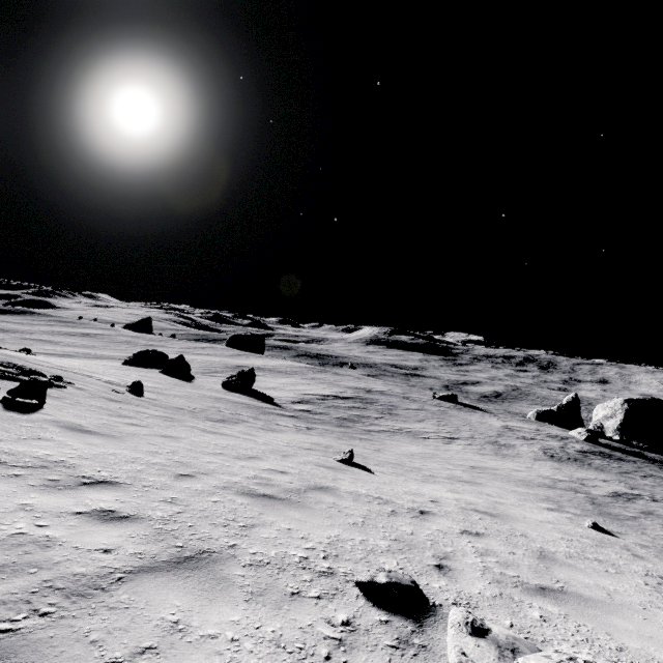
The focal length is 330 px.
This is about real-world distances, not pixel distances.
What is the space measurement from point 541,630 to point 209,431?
9564 mm

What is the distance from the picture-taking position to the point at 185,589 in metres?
2.60

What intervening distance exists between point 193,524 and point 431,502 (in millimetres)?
6141

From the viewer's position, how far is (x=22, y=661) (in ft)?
5.59

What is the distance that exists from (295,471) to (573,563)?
5.49 m

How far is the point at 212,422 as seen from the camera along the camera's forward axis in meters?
13.1

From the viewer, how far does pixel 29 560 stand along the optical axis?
2.48m

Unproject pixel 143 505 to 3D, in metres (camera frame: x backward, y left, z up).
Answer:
(-4.00, 2.27, -2.09)

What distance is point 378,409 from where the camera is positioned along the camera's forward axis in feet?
97.0

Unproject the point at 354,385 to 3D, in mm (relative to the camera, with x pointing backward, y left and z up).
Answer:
(-44188, -3107, -7250)

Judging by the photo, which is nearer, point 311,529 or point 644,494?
point 311,529

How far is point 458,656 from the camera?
8.04 feet

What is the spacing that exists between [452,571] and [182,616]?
3423 millimetres

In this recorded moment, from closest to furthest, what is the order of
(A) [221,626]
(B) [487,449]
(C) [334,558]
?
(A) [221,626] < (C) [334,558] < (B) [487,449]

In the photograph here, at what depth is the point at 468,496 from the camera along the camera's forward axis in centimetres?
984

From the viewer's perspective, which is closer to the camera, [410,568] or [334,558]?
[334,558]

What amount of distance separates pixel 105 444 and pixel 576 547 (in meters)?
9.45

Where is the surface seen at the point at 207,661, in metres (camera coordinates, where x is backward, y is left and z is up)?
(-1.99, 0.74, -1.98)

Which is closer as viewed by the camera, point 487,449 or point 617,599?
point 617,599

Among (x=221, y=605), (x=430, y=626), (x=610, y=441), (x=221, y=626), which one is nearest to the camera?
(x=221, y=626)

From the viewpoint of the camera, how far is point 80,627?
2004mm

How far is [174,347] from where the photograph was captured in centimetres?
7756

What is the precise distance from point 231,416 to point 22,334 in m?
77.3
